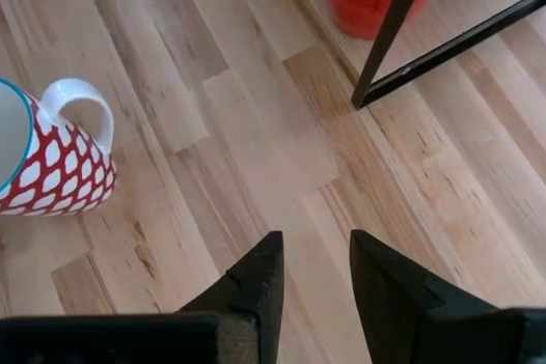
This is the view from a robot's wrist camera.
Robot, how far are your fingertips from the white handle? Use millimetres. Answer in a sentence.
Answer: I'd put it at 198mm.
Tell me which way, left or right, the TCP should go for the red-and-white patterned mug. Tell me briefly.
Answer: Left!
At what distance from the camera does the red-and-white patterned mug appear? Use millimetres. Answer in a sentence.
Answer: It's about 198mm away.
